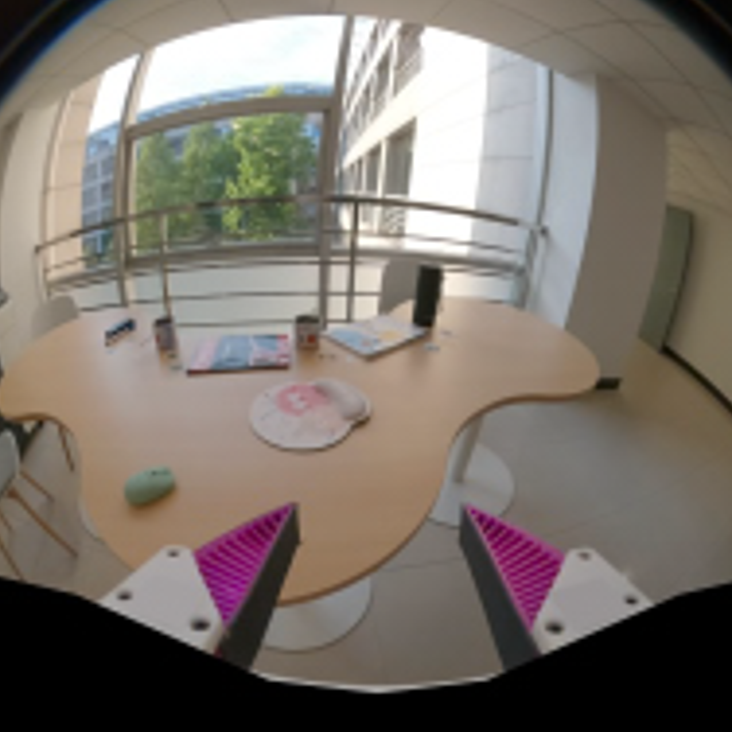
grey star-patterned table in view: no
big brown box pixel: can't see any big brown box
